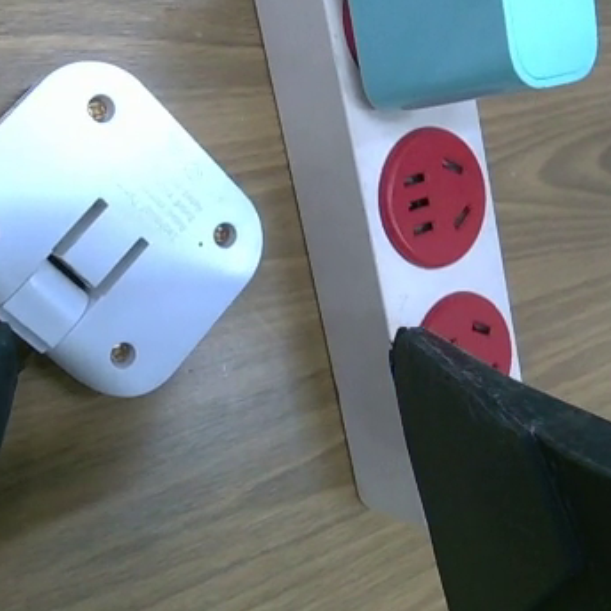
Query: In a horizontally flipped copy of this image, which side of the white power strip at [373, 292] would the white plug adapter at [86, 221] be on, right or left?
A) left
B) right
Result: B)
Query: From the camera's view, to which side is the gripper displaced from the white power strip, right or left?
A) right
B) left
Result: B)
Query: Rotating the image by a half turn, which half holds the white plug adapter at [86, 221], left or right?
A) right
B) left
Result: A)
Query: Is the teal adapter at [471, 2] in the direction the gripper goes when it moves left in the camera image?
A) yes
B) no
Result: B)
